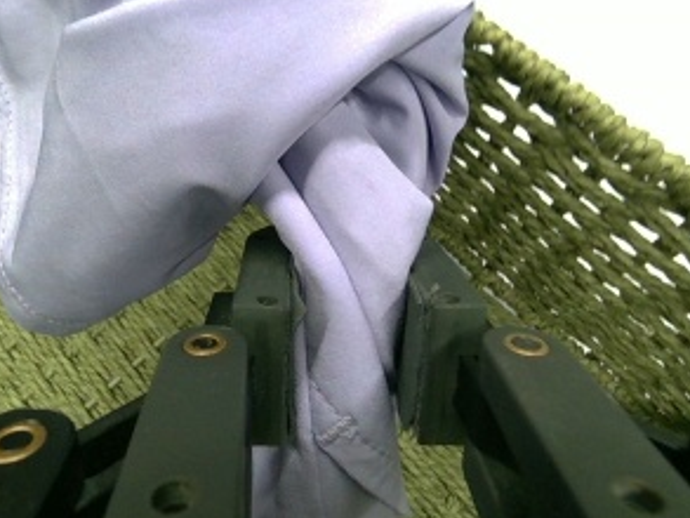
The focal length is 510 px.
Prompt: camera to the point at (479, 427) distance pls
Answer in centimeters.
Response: 7.9 centimeters

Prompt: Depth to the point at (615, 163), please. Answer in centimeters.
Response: 13.2 centimeters

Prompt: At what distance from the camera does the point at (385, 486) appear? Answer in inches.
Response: 3.8 inches

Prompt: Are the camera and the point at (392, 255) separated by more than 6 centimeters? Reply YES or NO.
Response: YES

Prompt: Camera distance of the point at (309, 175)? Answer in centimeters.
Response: 9.0 centimeters

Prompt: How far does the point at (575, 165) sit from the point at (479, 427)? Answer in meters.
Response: 0.092 meters

